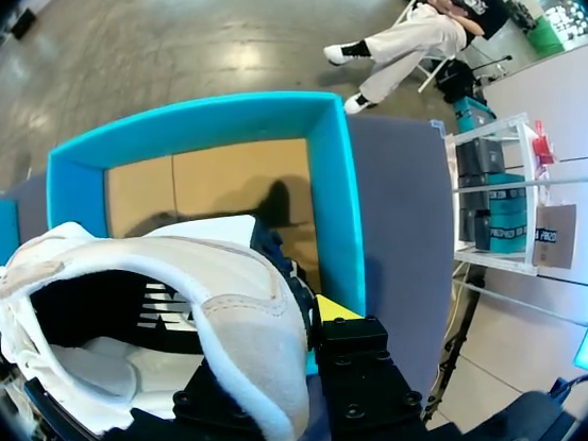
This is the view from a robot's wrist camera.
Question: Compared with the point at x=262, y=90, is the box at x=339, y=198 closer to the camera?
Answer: yes

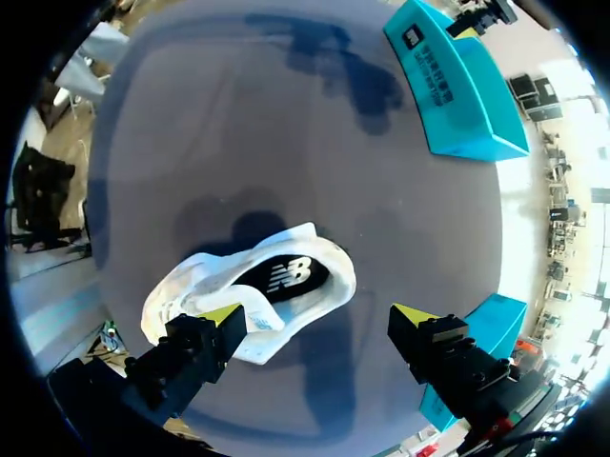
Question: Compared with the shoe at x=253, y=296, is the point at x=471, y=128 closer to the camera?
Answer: no

